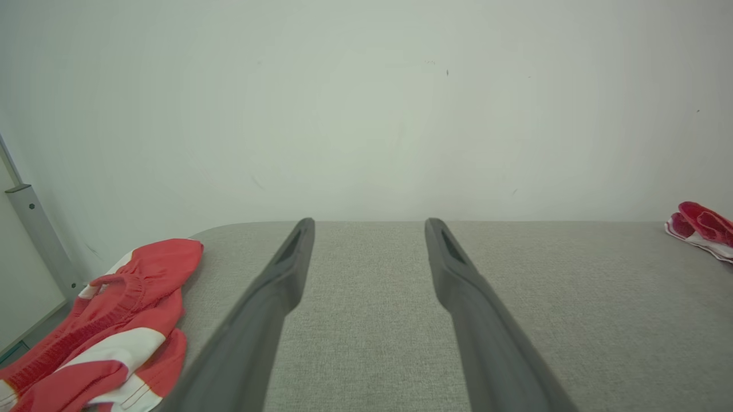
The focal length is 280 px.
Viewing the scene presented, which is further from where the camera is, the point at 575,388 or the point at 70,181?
the point at 70,181

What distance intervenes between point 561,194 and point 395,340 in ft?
1.891

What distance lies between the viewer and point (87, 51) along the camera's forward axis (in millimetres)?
485

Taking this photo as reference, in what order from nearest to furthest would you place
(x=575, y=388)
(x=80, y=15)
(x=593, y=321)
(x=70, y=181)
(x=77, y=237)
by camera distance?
(x=575, y=388) < (x=593, y=321) < (x=80, y=15) < (x=70, y=181) < (x=77, y=237)

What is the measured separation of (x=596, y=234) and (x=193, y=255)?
0.576m

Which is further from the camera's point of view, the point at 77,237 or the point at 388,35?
the point at 77,237

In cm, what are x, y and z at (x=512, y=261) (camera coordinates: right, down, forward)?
(18.1, 5.6, 34.0)

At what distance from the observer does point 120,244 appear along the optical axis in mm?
657

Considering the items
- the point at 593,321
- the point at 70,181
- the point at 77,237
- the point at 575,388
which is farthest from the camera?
the point at 77,237

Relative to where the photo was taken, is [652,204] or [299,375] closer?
[299,375]

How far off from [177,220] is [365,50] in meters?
0.553

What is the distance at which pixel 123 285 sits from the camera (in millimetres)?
260

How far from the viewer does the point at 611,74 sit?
50.6 cm

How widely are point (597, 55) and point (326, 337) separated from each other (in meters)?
0.673

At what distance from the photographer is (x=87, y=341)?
0.213 meters

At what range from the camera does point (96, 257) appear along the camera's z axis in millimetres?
673

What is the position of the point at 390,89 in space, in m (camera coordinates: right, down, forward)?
(0.045, -0.243, 0.521)

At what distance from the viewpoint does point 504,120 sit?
544 mm

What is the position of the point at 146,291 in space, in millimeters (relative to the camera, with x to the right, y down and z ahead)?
(-213, 72, 258)

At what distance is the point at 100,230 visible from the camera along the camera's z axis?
64.0 centimetres

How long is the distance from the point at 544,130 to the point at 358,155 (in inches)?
15.04

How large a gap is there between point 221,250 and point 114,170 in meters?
0.425

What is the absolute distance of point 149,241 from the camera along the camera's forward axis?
2.143ft
